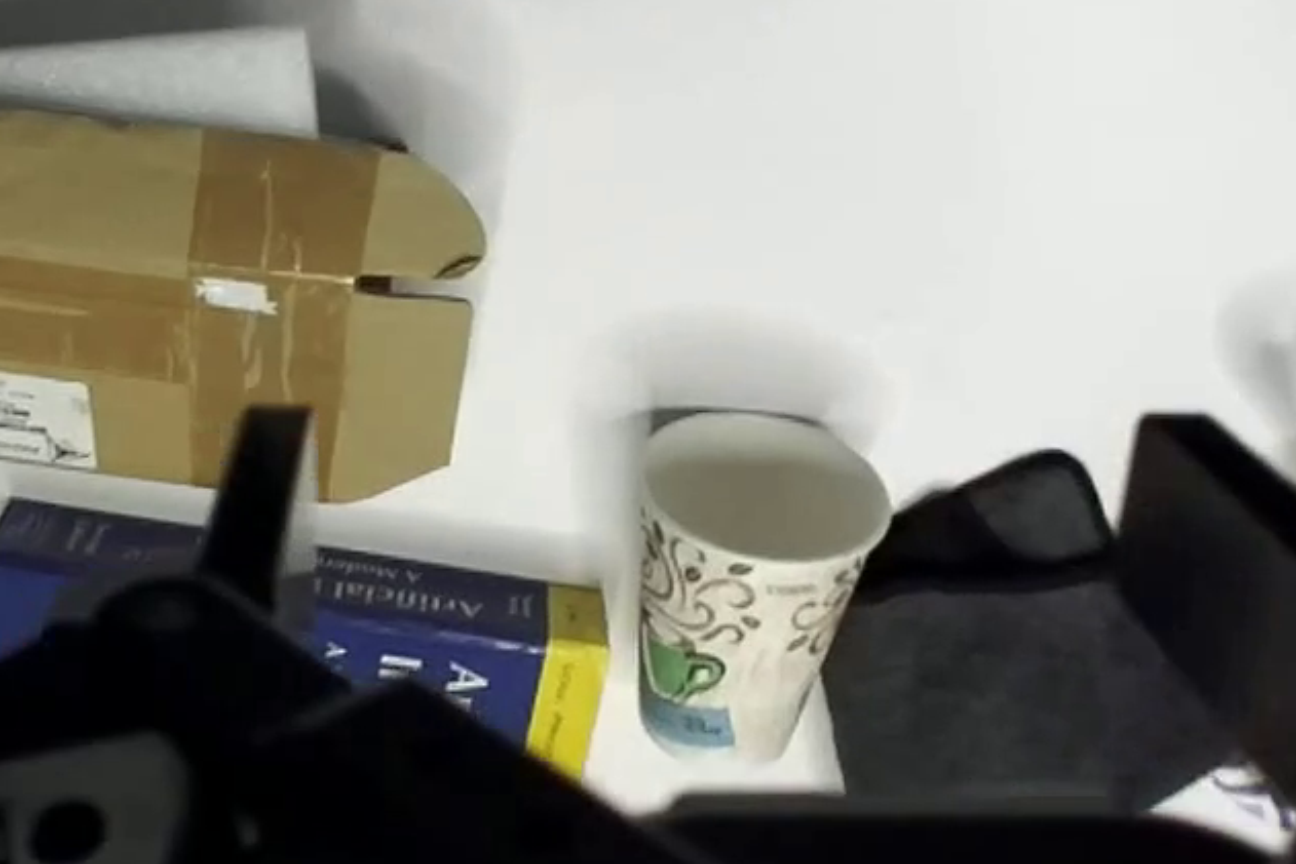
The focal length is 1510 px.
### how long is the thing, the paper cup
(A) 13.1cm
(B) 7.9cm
(A) 13.1cm

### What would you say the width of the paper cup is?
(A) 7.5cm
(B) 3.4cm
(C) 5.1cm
(A) 7.5cm

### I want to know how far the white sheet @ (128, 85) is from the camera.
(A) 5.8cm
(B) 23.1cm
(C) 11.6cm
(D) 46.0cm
(D) 46.0cm

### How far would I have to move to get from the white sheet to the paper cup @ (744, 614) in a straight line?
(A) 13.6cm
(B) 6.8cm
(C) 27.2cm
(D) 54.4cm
(C) 27.2cm

